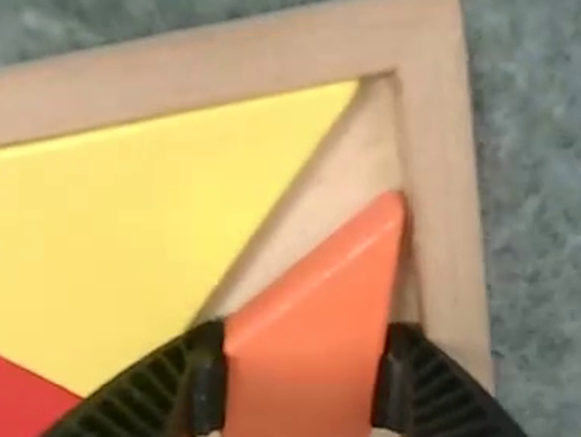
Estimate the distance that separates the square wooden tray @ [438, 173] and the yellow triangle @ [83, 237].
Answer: The distance is about 6.2 centimetres.
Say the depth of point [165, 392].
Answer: 10.8 centimetres from the camera.
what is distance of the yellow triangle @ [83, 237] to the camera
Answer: The depth is 12.3 centimetres.
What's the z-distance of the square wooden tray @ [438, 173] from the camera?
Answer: About 12.0 centimetres.
